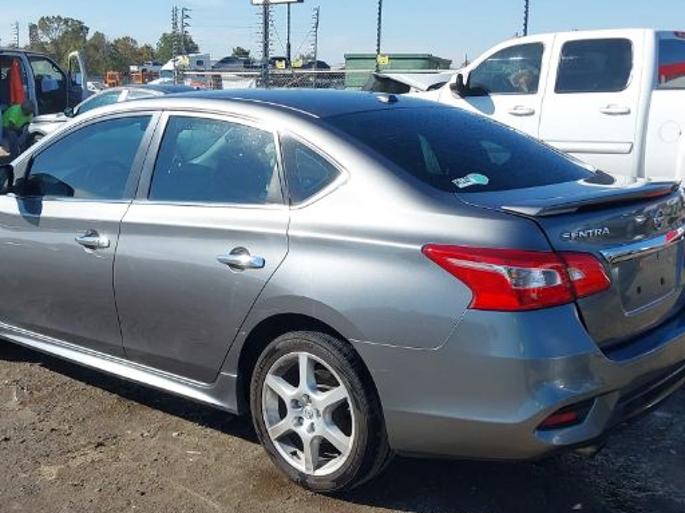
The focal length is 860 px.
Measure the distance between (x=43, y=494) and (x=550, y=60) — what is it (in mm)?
7039

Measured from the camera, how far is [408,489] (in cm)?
370

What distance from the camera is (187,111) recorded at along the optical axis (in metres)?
4.18

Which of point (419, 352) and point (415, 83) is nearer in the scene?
point (419, 352)

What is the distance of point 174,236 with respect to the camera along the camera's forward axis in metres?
3.96

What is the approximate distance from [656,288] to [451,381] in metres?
1.01

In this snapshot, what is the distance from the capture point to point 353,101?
418 centimetres

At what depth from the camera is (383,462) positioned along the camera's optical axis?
3.45m

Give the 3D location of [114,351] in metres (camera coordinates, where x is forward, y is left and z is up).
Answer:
(4.31, 1.15, -0.48)

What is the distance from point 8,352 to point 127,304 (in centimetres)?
176

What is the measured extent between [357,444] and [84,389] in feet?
6.98

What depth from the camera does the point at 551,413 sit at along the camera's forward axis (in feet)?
9.96

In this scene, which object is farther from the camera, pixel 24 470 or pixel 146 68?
pixel 146 68

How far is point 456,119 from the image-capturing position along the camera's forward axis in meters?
4.26

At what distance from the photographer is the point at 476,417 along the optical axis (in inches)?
123

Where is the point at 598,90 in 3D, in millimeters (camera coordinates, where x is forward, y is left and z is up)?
(8687, -2545, 1647)

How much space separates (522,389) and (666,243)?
1064 mm

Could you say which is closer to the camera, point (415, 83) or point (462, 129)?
point (462, 129)

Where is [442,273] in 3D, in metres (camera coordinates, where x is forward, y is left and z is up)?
(3.15, -0.36, -0.06)

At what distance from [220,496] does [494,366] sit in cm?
137

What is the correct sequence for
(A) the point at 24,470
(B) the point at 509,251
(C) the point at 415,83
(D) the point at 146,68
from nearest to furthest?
(B) the point at 509,251 < (A) the point at 24,470 < (C) the point at 415,83 < (D) the point at 146,68

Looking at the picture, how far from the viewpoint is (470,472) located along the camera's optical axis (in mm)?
3865

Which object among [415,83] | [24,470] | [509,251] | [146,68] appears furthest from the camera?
[146,68]
